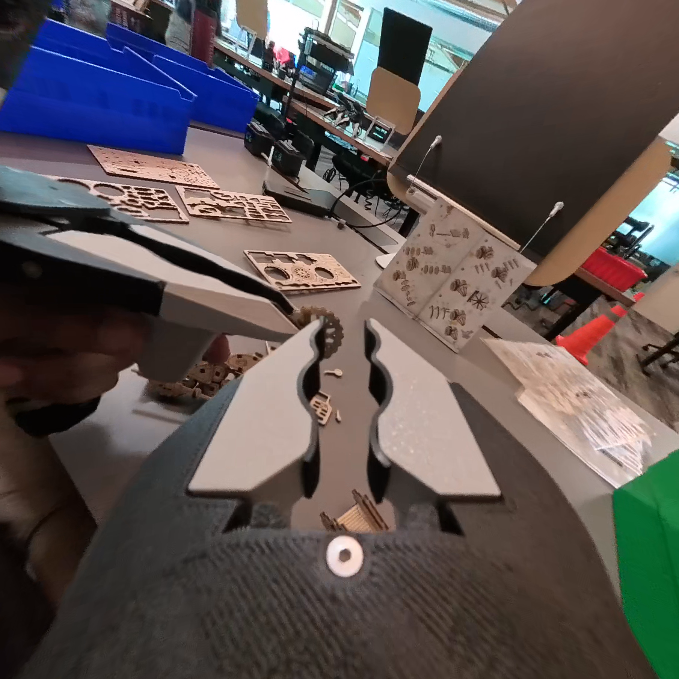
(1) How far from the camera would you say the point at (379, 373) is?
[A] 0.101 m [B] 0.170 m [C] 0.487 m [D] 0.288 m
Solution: A
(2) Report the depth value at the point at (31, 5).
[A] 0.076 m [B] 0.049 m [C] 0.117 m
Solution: C
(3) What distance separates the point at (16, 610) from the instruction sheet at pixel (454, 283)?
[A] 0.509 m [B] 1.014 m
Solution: A
